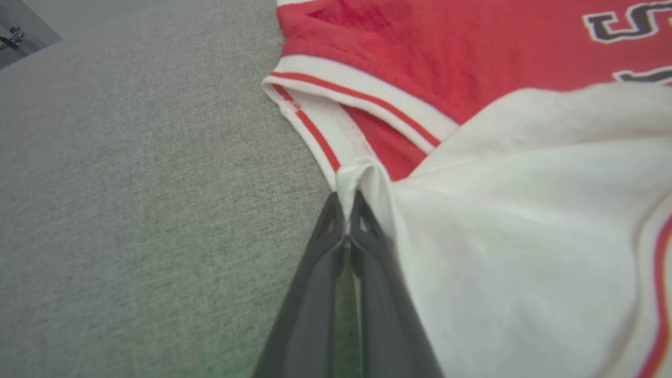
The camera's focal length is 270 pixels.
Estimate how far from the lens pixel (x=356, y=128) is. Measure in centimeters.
around 11 centimeters
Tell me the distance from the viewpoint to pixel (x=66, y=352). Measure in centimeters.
around 9 centimeters
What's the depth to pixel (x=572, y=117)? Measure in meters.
around 0.09 meters
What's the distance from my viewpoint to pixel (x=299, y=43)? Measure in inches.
around 5 inches
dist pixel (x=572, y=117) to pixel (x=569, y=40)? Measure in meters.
around 0.06 meters
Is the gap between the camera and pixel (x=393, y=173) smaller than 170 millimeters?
yep
